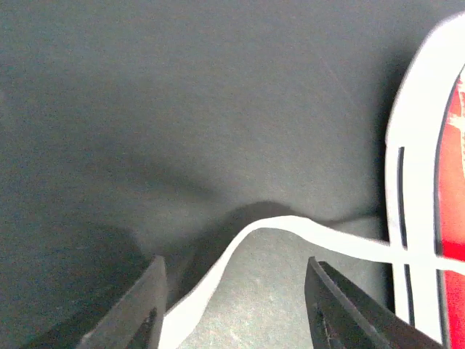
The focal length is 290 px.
Horizontally, the sneaker located at <425, 137> is offset from the gripper to the right.
The approach-axis offset between the TCP and the sneaker located at <425, 137> is 7cm.
